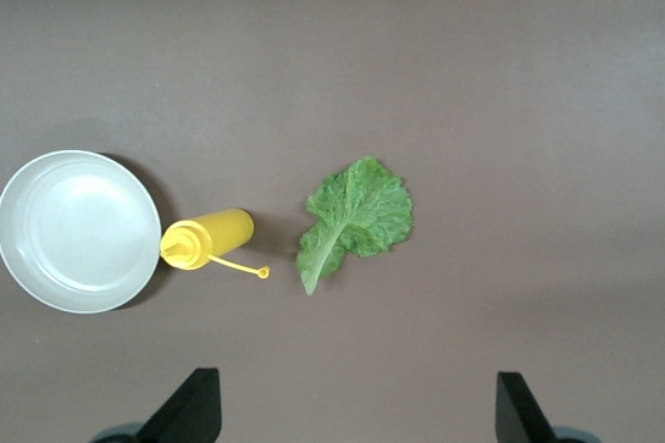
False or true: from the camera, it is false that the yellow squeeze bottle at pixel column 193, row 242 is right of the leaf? true
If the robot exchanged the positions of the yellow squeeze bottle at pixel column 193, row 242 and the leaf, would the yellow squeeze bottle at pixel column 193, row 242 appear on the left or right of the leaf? right
